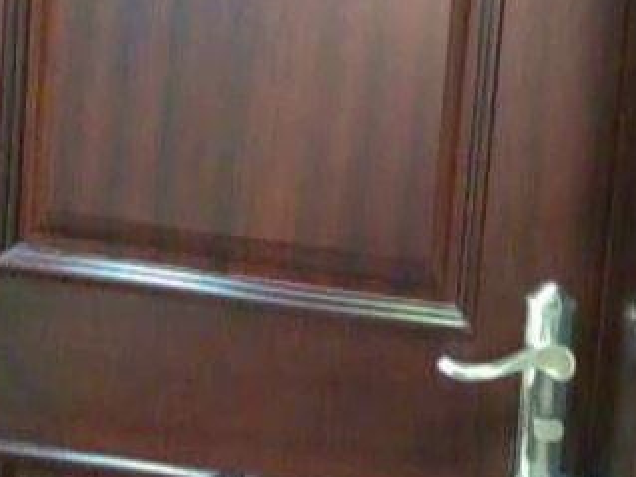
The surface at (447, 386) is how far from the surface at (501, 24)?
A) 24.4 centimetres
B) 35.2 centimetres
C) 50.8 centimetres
A
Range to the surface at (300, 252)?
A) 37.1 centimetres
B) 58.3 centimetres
B
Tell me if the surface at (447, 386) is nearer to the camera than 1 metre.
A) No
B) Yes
B
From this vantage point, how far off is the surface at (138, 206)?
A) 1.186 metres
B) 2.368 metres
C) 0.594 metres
C
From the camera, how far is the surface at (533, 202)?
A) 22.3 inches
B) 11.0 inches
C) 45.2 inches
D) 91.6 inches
A
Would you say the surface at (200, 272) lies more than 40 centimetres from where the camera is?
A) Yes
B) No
A
